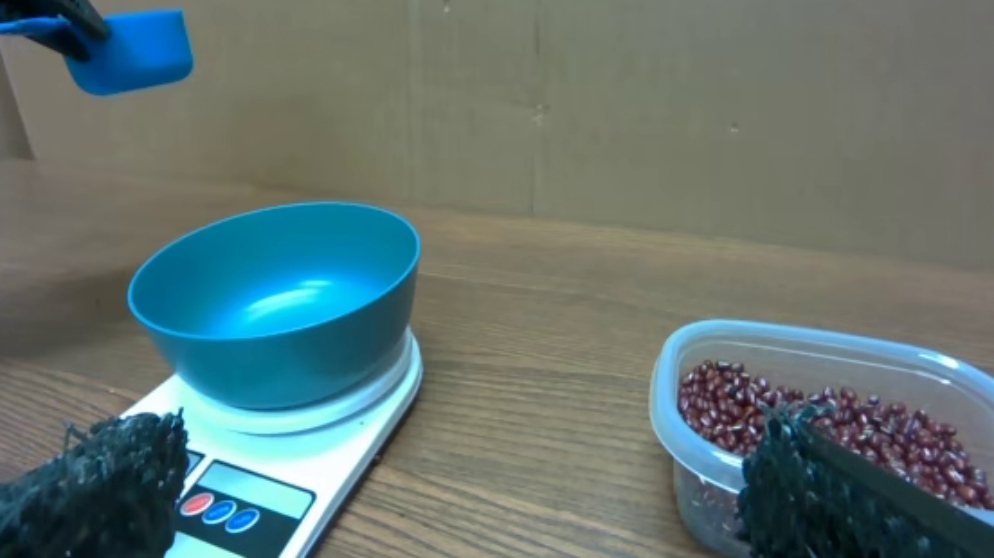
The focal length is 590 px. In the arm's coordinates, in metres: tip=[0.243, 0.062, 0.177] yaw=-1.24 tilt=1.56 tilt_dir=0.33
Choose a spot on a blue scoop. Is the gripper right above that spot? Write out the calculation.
Blue scoop: pixel (141, 60)
Going straight down, the gripper lands: below the image
Error right in the image: about -0.221 m
Error up in the image: about 0.317 m
Image right, in the arm's axes = (cos(yaw), sin(yaw)) = (cos(-1.24), sin(-1.24)) = (0.325, -0.946)
Image up, in the arm's axes = (-sin(yaw), cos(yaw)) = (0.946, 0.325)
Move = error right * image right + error up * image up = -0.221 * (0.325, -0.946) + 0.317 * (0.946, 0.325) = (0.228, 0.312) m
Goal = tip + move = (0.243, 0.062) + (0.228, 0.312) = (0.471, 0.374) m
Length of the move = sqrt(0.228^2 + 0.312^2) = 0.386 m
Lined up (within 0.02 m)? 0.386 >= 0.02, so no
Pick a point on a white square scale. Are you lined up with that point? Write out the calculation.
White square scale: pixel (276, 467)
Going straight down, the gripper lands: below the image
Error right in the image: about -0.109 m
Error up in the image: about 0.154 m
Image right, in the arm's axes = (cos(yaw), sin(yaw)) = (cos(-1.24), sin(-1.24)) = (0.325, -0.946)
Image up, in the arm's axes = (-sin(yaw), cos(yaw)) = (0.946, 0.325)
Move = error right * image right + error up * image up = -0.109 * (0.325, -0.946) + 0.154 * (0.946, 0.325) = (0.110, 0.153) m
Goal = tip + move = (0.243, 0.062) + (0.110, 0.153) = (0.353, 0.215) m
Length of the move = sqrt(0.110^2 + 0.153^2) = 0.188 m
Lined up (within 0.02 m)? 0.188 >= 0.02, so no
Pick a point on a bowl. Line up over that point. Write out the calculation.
Bowl: pixel (269, 303)
Going straight down, the gripper lands: below the image
Error right in the image: about -0.152 m
Error up in the image: about 0.283 m
Image right, in the arm's axes = (cos(yaw), sin(yaw)) = (cos(-1.24), sin(-1.24)) = (0.325, -0.946)
Image up, in the arm's axes = (-sin(yaw), cos(yaw)) = (0.946, 0.325)
Move = error right * image right + error up * image up = -0.152 * (0.325, -0.946) + 0.283 * (0.946, 0.325) = (0.218, 0.236) m
Goal = tip + move = (0.243, 0.062) + (0.218, 0.236) = (0.461, 0.298) m
Length of the move = sqrt(0.218^2 + 0.236^2) = 0.321 m
Lined up already (within 0.02 m)? 0.321 >= 0.02, so no
